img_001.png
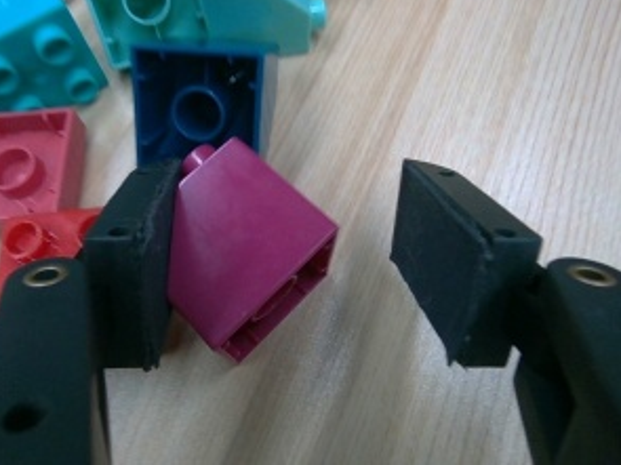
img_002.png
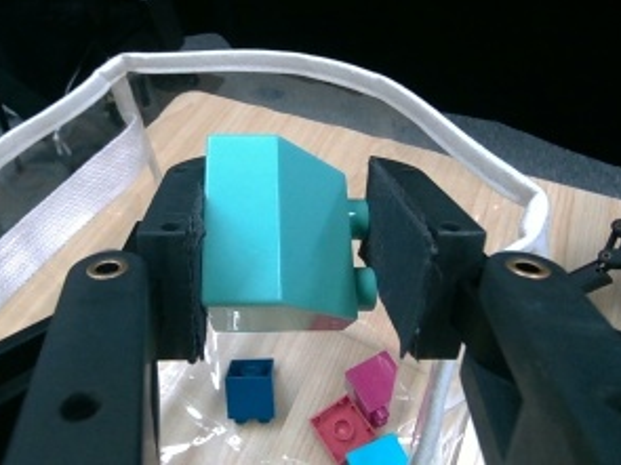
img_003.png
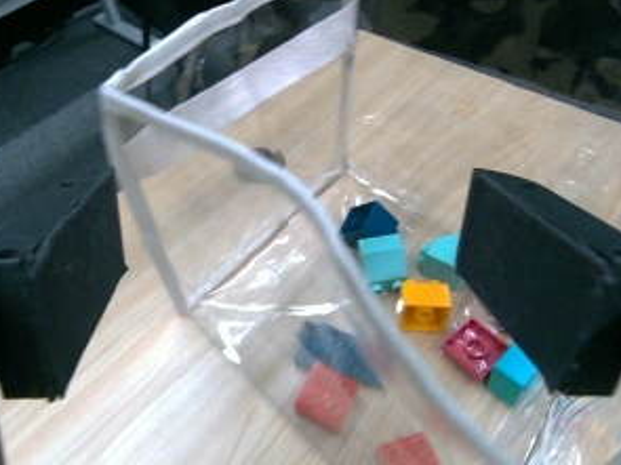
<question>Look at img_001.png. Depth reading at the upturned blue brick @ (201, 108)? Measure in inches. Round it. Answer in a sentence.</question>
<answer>The depth is 4 inches.</answer>
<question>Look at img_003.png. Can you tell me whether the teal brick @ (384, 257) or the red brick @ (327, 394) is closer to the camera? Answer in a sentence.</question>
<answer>The red brick sits closer.</answer>
